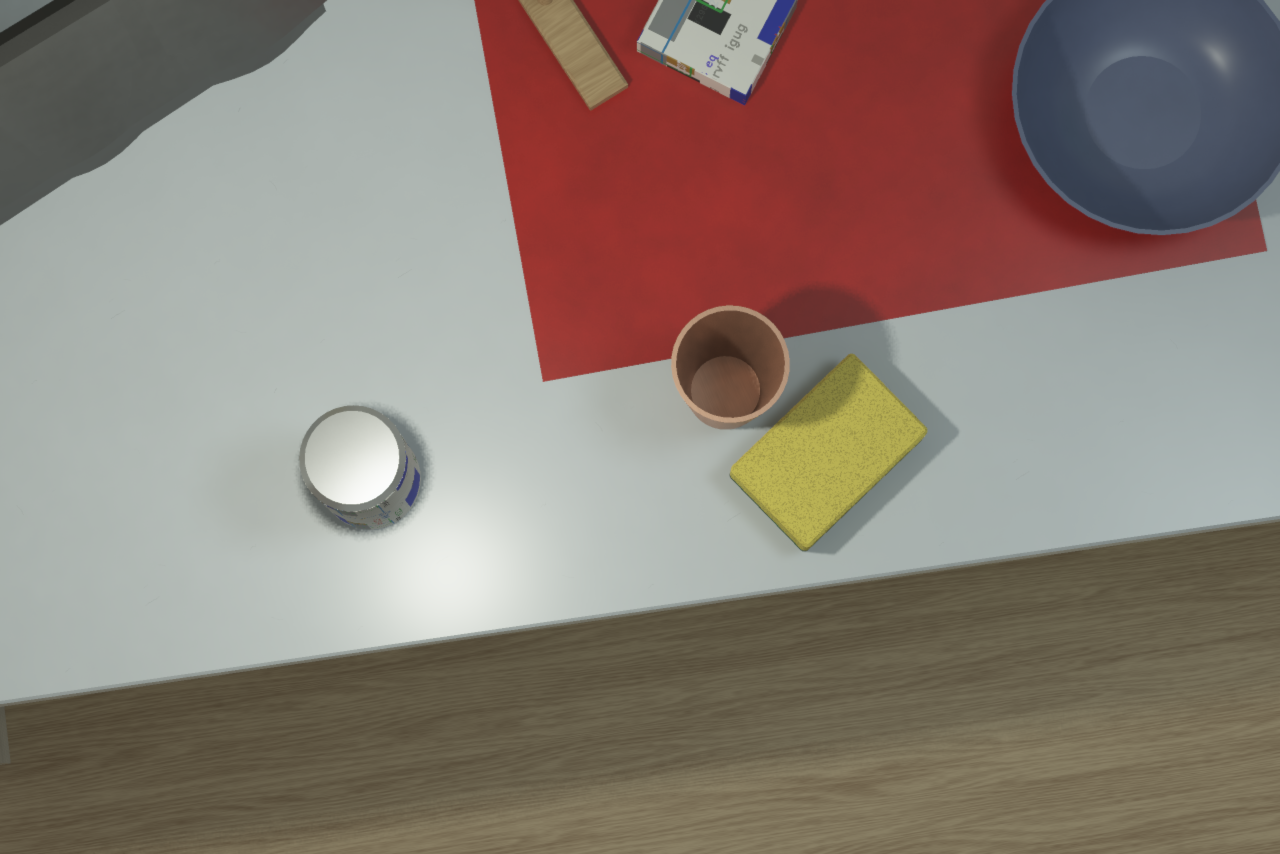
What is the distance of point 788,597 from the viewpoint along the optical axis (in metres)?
2.444

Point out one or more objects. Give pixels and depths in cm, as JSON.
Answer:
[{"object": "cup", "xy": [730, 366], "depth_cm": 184.8}, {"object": "bowl", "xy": [1152, 108], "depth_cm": 187.0}]

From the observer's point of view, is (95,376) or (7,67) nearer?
(7,67)

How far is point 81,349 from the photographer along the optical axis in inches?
73.02

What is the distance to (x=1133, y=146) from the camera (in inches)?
73.48

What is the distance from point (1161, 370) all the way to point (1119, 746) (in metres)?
0.660

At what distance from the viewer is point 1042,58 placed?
6.072 ft

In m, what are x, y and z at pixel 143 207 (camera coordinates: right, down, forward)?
(-0.332, -0.147, 1.868)

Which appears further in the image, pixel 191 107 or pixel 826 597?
pixel 826 597

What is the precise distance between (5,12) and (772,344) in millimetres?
574

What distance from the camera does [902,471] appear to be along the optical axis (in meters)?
1.842

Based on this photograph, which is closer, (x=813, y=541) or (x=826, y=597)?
(x=813, y=541)

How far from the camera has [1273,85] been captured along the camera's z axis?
184.1cm

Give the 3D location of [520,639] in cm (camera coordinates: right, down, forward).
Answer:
(-10.4, 18.5, 244.0)

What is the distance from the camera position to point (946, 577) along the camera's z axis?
2.446 metres

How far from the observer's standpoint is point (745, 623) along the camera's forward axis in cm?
244.1

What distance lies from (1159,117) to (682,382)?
0.379m

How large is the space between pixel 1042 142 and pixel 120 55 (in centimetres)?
65.2
